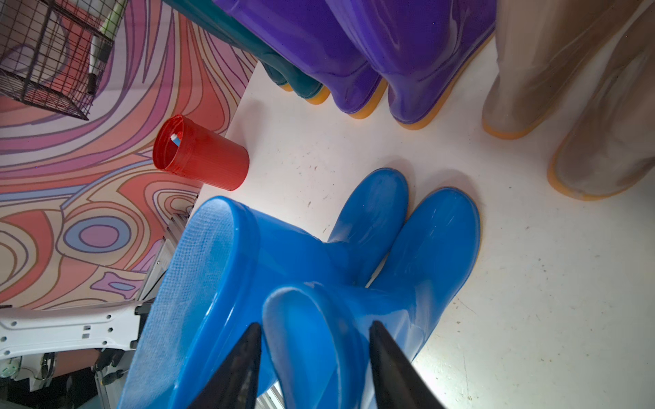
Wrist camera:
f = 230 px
L/R offset from the fingertips to the red cup (m; use signs: + is right): -0.214
the purple boot at [296, 26] left or right of hand: left
forward reach from fingertips to the red cup (m): 0.373
wrist cam up-down from the gripper's centerline to the purple boot at [296, 26] (m; count up as positive): +0.133
